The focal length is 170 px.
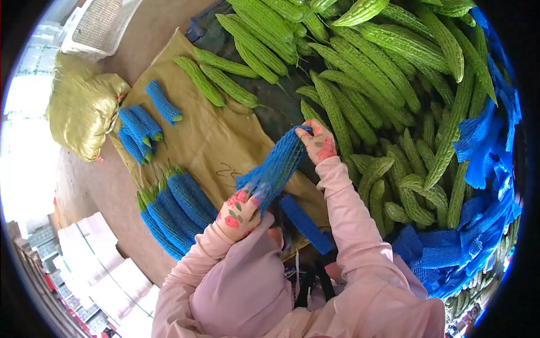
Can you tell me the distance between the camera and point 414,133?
15.87 inches

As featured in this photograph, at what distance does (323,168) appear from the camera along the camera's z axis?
0.337 meters

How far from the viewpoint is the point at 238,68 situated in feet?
1.670

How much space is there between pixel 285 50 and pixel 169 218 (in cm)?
63.5

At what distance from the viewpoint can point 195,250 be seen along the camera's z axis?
30.3 cm

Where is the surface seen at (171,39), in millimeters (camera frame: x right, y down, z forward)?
(-381, -519, 508)

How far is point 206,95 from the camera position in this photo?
53.6 centimetres

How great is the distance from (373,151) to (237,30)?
60.0cm

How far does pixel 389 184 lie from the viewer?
1.314 ft

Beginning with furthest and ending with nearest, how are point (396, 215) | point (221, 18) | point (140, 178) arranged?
1. point (140, 178)
2. point (221, 18)
3. point (396, 215)

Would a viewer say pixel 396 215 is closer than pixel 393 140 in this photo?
Yes

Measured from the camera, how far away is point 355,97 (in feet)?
1.417

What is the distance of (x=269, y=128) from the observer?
0.549 m

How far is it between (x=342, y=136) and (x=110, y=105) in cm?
96.5

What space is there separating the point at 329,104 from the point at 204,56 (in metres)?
0.434

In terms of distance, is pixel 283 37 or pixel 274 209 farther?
pixel 274 209

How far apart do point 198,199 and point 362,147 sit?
0.594 meters

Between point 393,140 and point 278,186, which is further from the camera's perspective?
point 393,140

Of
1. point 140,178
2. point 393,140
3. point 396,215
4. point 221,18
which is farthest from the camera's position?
point 140,178

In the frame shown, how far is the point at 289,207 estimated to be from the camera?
1.741 ft

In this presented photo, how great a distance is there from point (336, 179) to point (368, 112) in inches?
10.84

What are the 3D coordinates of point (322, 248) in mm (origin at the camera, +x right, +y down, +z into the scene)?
(194, 276, 492)

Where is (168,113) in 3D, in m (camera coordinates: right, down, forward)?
(-0.347, -0.182, 0.550)
